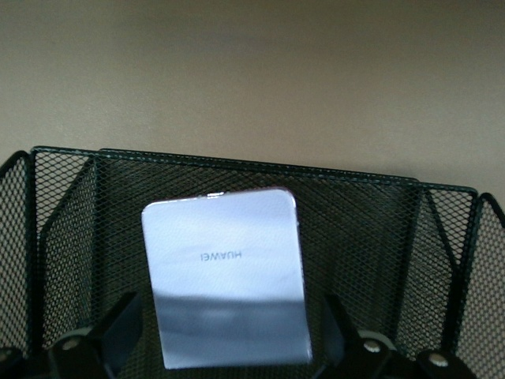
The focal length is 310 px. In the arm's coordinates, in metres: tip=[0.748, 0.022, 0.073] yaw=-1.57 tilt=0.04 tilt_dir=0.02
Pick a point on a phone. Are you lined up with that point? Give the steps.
Phone: at (225, 276)
Spot straight below the gripper: (234, 301)
Error right in the image ≈ -0.003 m
Error up in the image ≈ 0.022 m
Image right, in the arm's axes = (cos(yaw), sin(yaw)) = (cos(-1.57), sin(-1.57)) = (0.001, -1.000)
Image up, in the arm's axes = (-sin(yaw), cos(yaw)) = (1.000, 0.001)
Move = error right × image right + error up × image up = -0.003 × (0.001, -1.000) + 0.022 × (1.000, 0.001) = (0.022, 0.003) m
New position = tip + move = (0.748, 0.022) + (0.022, 0.003) = (0.770, 0.025) m
Distance to move = √(0.022² + 0.003²) = 0.022 m
Lined up (within 0.02 m)? 0.022 ≥ 0.02, so no
